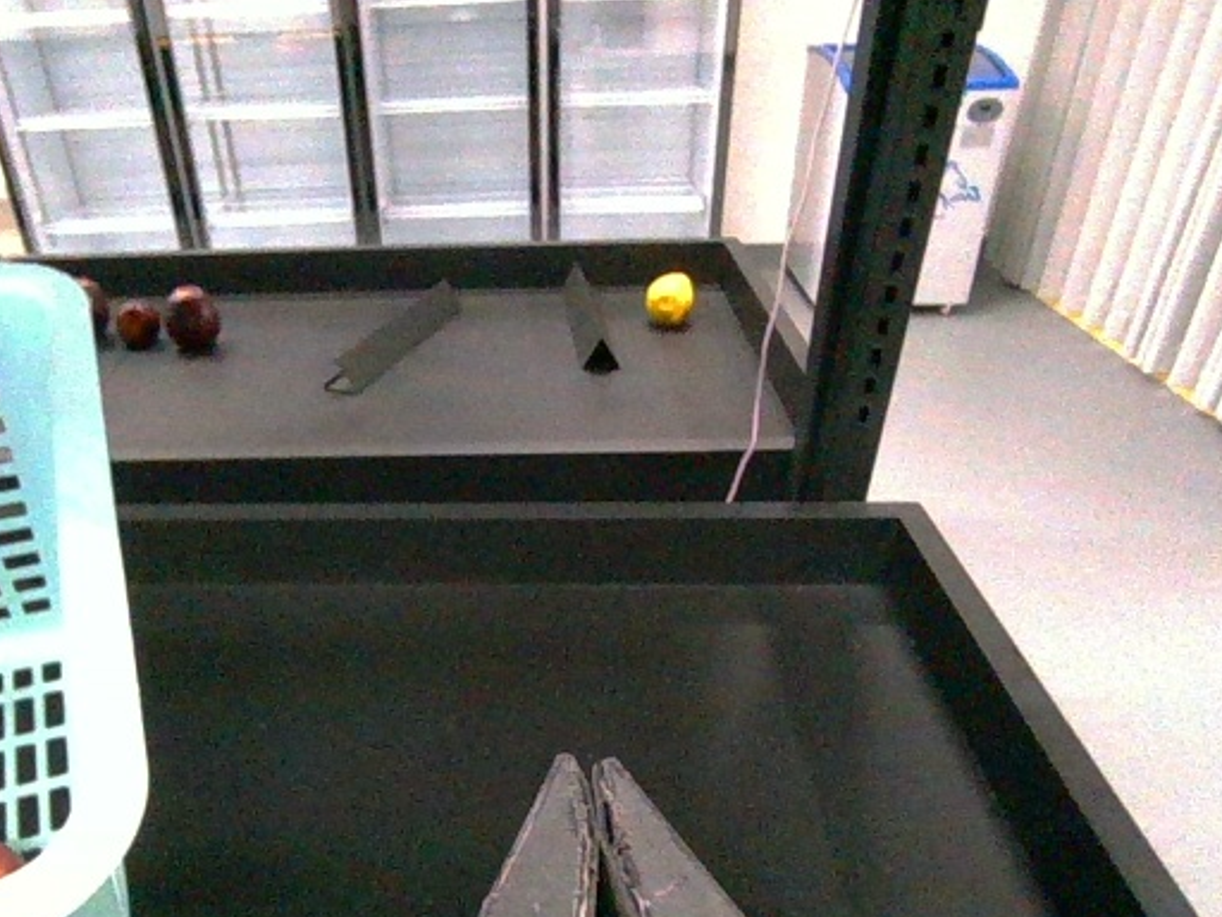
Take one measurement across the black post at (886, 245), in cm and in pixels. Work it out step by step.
True size: about 6.9 cm
Edge pixels: (828, 231), (921, 254)
Size in the image = sqrt((921 - 828)^2 + (254 - 231)^2) = 96 px
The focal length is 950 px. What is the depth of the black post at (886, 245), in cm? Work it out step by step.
Distance from the camera = focal length * true size / size in the image = 950 * 6.9 / 96 = 68.3 cm
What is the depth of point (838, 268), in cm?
73.2
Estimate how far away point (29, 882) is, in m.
0.205
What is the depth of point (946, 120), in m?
0.646
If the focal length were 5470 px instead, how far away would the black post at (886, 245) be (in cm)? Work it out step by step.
Distance from the camera = focal length * true size / size in the image = 5470 * 6.9 / 96 = 393.2 cm
